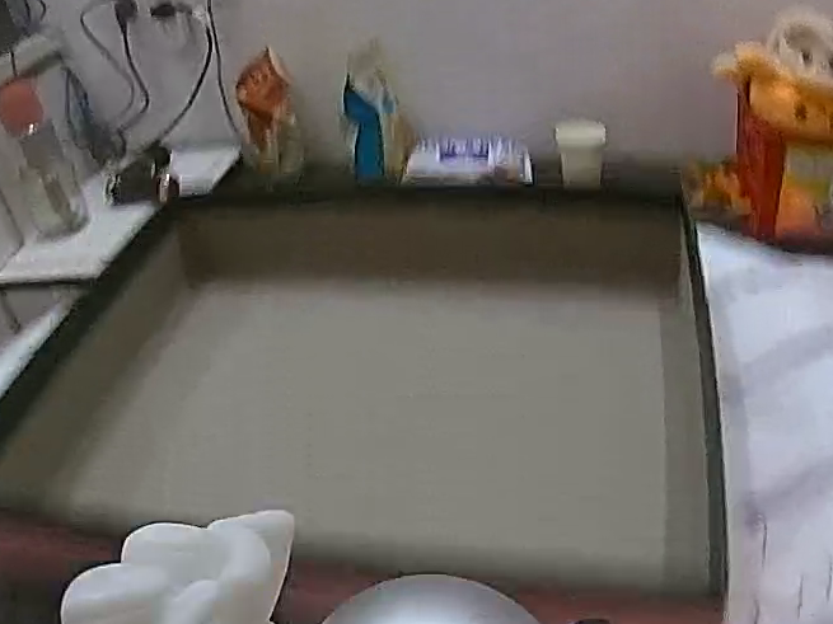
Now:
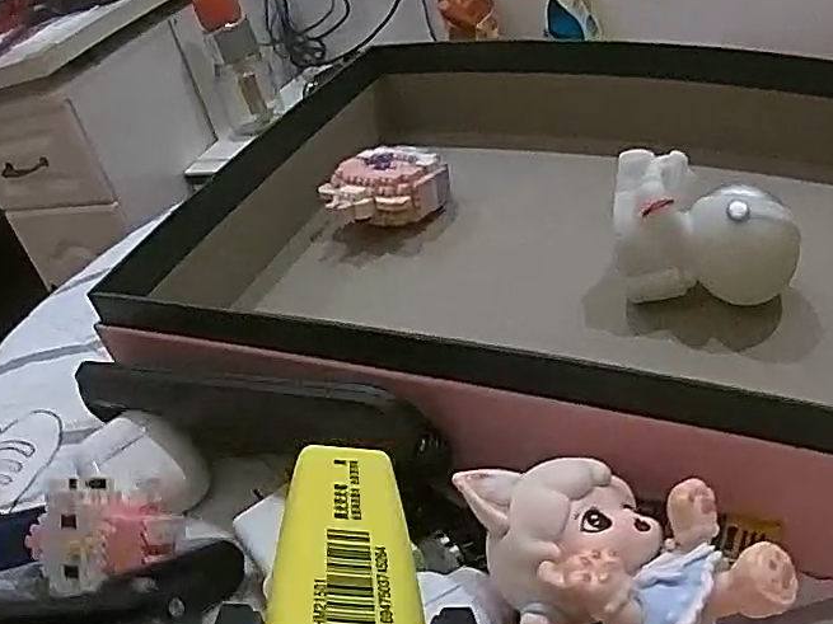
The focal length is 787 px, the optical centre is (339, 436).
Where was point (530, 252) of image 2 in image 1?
[335, 405]
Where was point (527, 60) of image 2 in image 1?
[325, 191]
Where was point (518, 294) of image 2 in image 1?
[326, 452]
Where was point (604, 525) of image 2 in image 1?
out of view
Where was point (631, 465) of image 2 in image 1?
out of view
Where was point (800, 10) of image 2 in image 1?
[595, 72]
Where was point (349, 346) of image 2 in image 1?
hidden
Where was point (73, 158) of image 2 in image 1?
out of view
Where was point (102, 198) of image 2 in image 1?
out of view
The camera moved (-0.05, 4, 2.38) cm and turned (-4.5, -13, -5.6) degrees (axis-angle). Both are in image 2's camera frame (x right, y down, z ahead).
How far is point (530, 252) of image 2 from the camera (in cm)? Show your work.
Match in image 1: (335, 405)
Lens distortion: too large to triangulate
Estimated depth ≈ 31.7 cm
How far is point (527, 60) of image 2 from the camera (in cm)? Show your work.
Match in image 1: (325, 191)
Lens distortion: too large to triangulate
Estimated depth ≈ 35.9 cm
